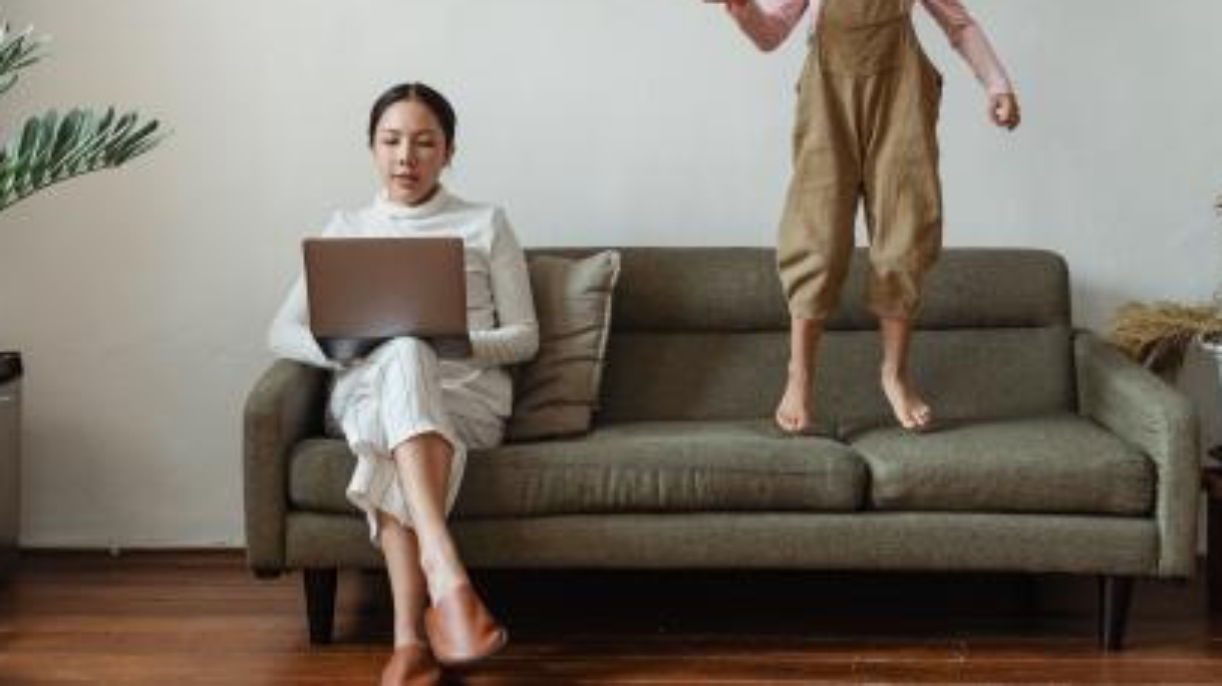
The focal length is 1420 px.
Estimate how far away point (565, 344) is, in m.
2.965
